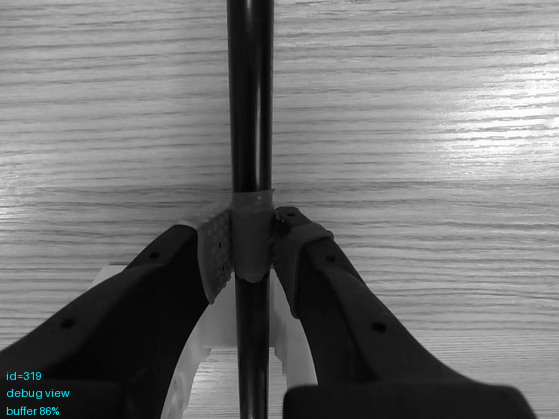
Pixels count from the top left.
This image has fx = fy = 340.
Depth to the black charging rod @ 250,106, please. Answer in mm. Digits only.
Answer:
90
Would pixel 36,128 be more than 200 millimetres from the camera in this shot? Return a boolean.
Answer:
false
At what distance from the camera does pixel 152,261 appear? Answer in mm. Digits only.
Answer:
80
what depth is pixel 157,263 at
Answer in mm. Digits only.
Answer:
79
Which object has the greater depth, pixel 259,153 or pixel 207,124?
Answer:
pixel 207,124
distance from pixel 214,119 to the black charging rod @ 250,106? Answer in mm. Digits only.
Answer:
34
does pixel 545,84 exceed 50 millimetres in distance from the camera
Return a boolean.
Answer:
true
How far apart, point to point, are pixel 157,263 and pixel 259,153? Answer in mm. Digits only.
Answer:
40
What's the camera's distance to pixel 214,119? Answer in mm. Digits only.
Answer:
121
